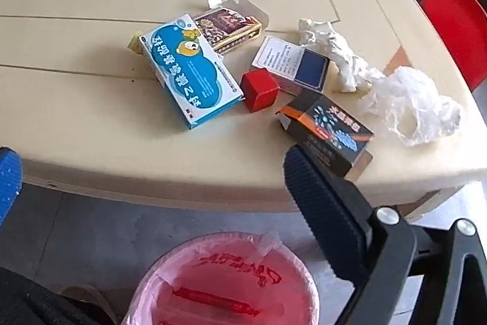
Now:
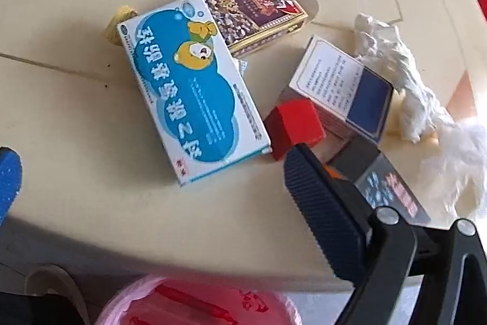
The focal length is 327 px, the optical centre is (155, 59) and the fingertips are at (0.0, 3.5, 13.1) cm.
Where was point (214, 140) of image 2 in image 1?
[207, 95]
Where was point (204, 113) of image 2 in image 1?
[198, 79]
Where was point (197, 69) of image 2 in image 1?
[191, 55]
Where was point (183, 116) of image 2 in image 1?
[186, 83]
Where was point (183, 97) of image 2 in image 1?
[185, 72]
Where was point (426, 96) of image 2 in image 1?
[352, 59]
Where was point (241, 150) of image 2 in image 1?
[225, 99]
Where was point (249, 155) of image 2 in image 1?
[230, 101]
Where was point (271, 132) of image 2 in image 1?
[243, 89]
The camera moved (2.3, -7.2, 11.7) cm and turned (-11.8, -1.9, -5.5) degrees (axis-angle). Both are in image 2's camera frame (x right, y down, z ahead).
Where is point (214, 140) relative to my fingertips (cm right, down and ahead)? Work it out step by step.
In image 1: (207, 95)
Lens distortion: small
Without the rotation = (207, 95) rotated by (11.8, 1.9, 5.5) degrees = (218, 33)
Disparity in y = 33 - 140 = -107 px
Pixels from centre = 33 - 59 = -26 px
Depth = (focal length * move down - pixels from centre * move ahead) / disparity = (327 * (-7.2) - (-26) * 11.7) / (-107) = (-2354.4 - (-304.2)) / (-107) = -2050.2 / (-107) = 19.2 cm
Right of the camera ~ 3.6 cm
Down from the camera ~ 5.0 cm
From the fingertips = (right, down, depth) - fingertips = (3.6, 5.0, 19.2) - (0.0, 3.5, 13.1) = (3.6, 1.5, 6.1) cm
Would closing now pinch that exact spot? no
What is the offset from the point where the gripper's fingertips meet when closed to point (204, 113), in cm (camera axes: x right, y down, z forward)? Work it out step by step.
In image 1: (198, 79)
Lens distortion: small
Without the rotation = (198, 79) rotated by (11.8, 1.9, 5.5) degrees = (211, 16)
Disparity in y = 16 - 113 = -97 px
Pixels from centre = 16 - 59 = -43 px
Depth = (focal length * move down - pixels from centre * move ahead) / disparity = (327 * (-7.2) - (-43) * 11.7) / (-97) = (-2354.4 - (-503.1)) / (-97) = -1851.3 / (-97) = 19.1 cm
Right of the camera = (x - centre x) * depth / focal length = (204 - 155) * 19.1 / 327 = 2.9 cm
Down from the camera = (y - centre y) * depth / focal length = (113 - 59) * 19.1 / 327 = 3.2 cm
From the fingertips = (right, down, depth) - fingertips = (2.9, 3.2, 19.1) - (0.0, 3.5, 13.1) = (2.9, -0.3, 6.0) cm
Would closing now pinch that exact spot? no
